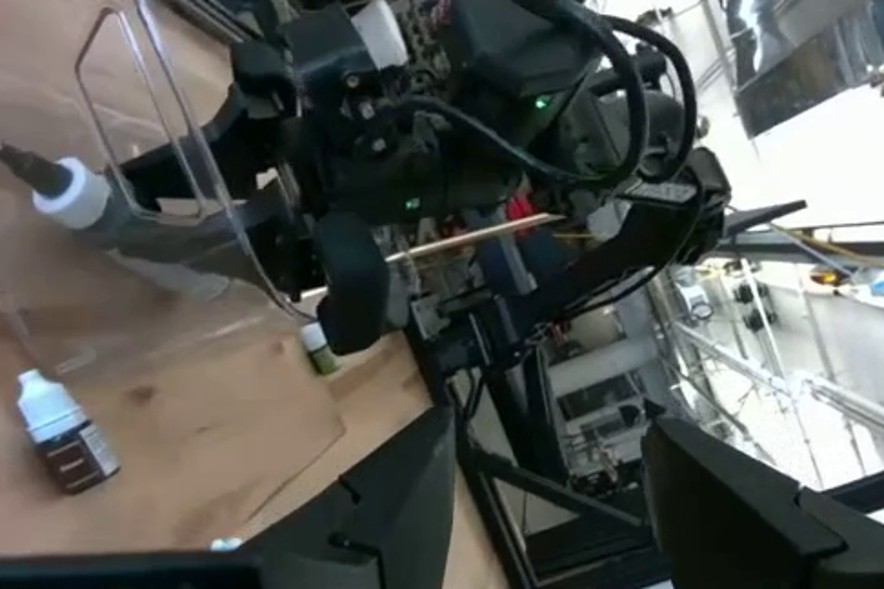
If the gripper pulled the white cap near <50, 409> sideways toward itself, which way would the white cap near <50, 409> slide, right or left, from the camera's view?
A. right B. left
A
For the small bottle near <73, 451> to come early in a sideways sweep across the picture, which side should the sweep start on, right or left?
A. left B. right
A
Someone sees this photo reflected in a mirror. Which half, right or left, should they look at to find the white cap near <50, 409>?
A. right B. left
A
